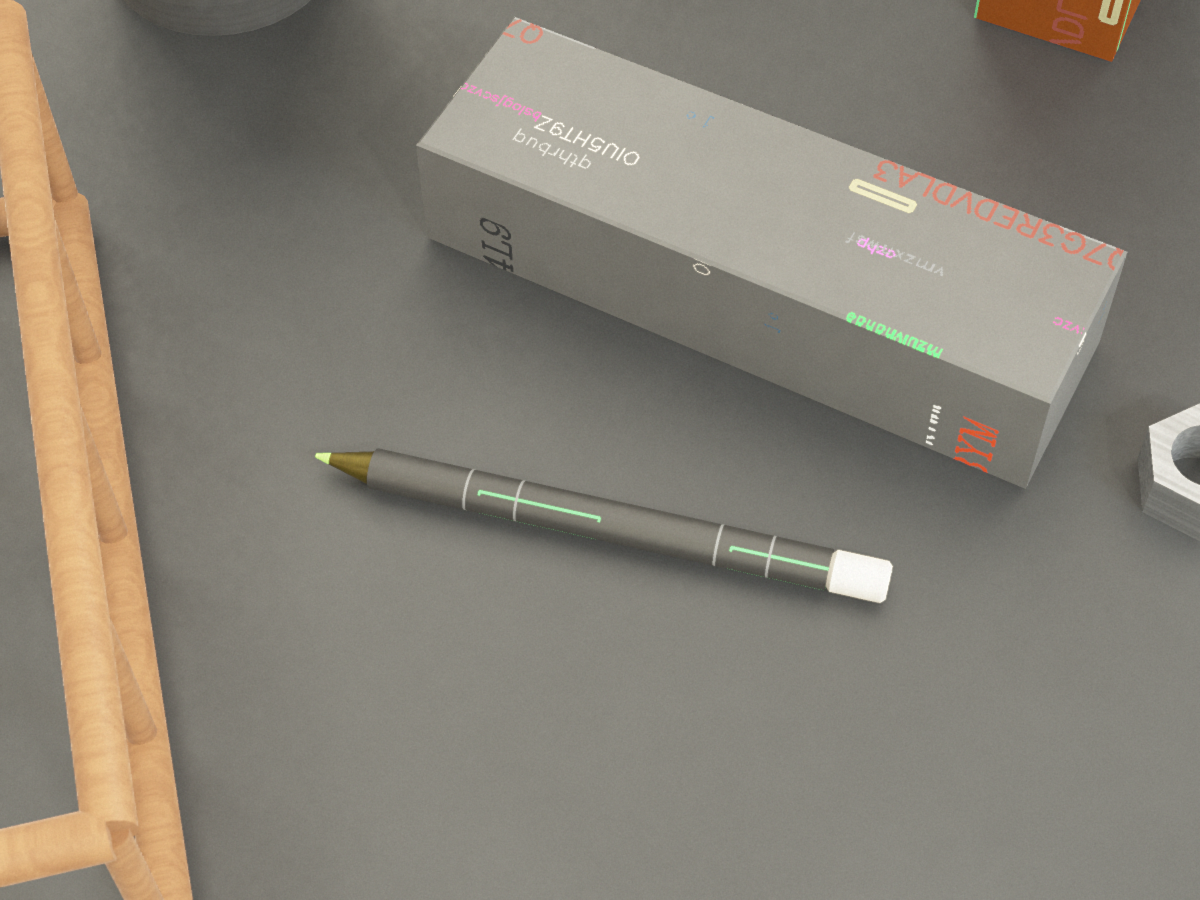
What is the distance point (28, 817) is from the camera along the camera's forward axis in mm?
453

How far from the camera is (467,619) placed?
0.478 metres

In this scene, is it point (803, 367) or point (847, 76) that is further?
point (847, 76)

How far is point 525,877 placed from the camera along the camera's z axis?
44.4 cm

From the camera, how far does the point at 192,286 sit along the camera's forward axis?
531 millimetres

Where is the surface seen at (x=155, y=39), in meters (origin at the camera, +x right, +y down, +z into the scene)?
(-0.120, -0.111, 0.577)

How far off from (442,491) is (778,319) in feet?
0.283

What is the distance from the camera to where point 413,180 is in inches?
21.60

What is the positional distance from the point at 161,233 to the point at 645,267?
0.420 ft

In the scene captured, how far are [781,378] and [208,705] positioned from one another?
15.3 centimetres

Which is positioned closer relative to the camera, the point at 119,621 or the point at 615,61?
the point at 119,621

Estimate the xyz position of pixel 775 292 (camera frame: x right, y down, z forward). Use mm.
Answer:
(40, -36, 483)

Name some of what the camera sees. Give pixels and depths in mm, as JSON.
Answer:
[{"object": "box", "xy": [770, 247], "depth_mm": 489}]

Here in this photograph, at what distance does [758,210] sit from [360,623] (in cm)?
13.1

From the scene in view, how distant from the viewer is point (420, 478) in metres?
0.488

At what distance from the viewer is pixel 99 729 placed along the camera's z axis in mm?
379

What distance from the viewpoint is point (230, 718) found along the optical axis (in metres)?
0.465

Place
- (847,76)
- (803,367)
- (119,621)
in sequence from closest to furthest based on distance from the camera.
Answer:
(119,621) → (803,367) → (847,76)
